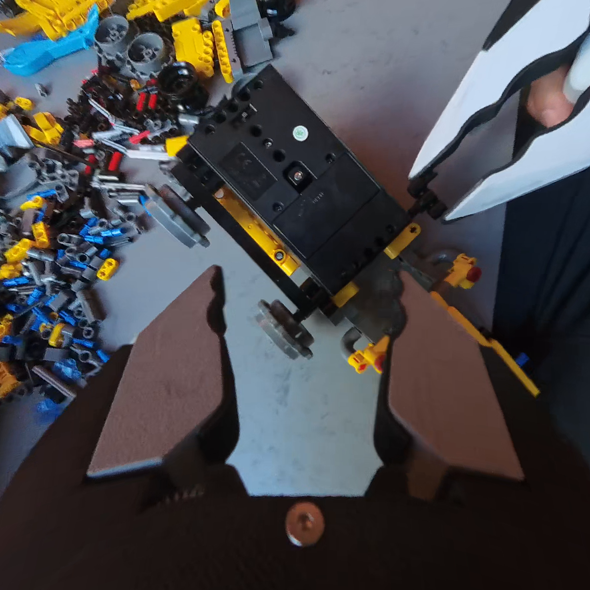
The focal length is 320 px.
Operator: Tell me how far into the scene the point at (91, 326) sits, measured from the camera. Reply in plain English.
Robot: The point at (91, 326) sits 219 mm from the camera.
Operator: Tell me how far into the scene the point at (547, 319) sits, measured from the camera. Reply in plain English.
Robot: The point at (547, 319) sits 300 mm from the camera.
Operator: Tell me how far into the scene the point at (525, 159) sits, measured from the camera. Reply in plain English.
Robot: The point at (525, 159) sits 145 mm from the camera.
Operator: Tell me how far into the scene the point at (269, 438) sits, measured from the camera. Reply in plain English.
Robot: The point at (269, 438) sits 186 mm from the camera.
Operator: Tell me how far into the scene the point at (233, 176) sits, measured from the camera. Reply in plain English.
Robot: The point at (233, 176) sits 154 mm from the camera.
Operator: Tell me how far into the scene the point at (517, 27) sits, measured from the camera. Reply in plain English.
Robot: The point at (517, 27) sits 144 mm from the camera.
